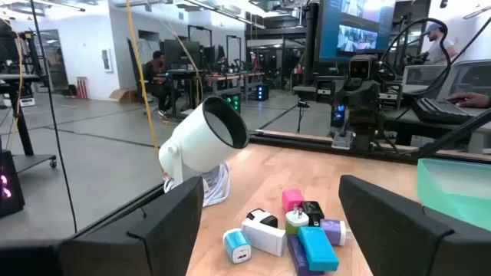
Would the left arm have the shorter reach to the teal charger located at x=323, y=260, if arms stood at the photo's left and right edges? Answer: no
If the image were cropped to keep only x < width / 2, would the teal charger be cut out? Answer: yes
